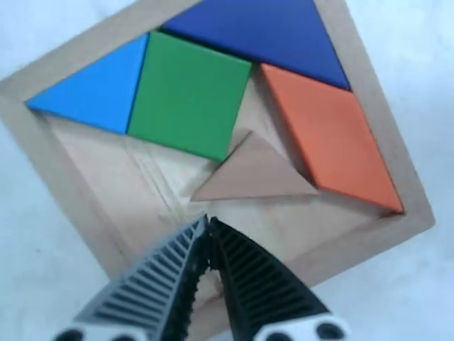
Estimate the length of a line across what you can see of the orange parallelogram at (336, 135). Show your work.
Real span: about 2.6 cm
Edge pixels: (300, 153), (366, 121)
Span in pixels = sqrt((366 - 300)^2 + (153 - 121)^2) = 73 px
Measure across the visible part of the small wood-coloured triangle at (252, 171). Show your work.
Real span: about 2.3 cm
Edge pixels: (250, 133), (254, 197)
Span in pixels = sqrt((254 - 250)^2 + (197 - 133)^2) = 64 px
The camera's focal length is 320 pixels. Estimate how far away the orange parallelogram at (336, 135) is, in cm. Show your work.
Distance from the camera = focal length * real span / span in pixels = 320 * 2.6 / 73 = 11.4 cm
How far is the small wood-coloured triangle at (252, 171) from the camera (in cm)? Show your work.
Distance from the camera = focal length * real span / span in pixels = 320 * 2.3 / 64 = 11.5 cm
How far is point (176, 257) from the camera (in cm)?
10.0
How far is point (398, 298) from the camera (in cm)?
14.2
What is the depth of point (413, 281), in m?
0.140
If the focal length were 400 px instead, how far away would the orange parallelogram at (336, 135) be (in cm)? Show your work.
Distance from the camera = focal length * real span / span in pixels = 400 * 2.6 / 73 = 14.2 cm
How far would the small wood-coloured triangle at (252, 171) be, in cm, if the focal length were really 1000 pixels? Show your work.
Distance from the camera = focal length * real span / span in pixels = 1000 * 2.3 / 64 = 35.9 cm
